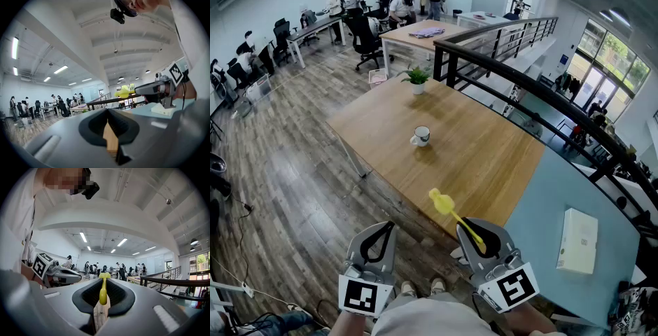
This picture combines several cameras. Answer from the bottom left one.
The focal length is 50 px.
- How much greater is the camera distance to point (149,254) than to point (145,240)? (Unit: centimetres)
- 70.0 cm
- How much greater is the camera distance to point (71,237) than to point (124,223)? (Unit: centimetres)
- 250.9 cm
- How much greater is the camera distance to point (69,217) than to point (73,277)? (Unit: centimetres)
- 89.2 cm
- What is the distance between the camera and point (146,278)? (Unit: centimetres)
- 85.7 cm
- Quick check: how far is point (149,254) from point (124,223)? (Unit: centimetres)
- 573.9 cm
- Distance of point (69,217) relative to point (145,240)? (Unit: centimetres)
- 557.4 cm
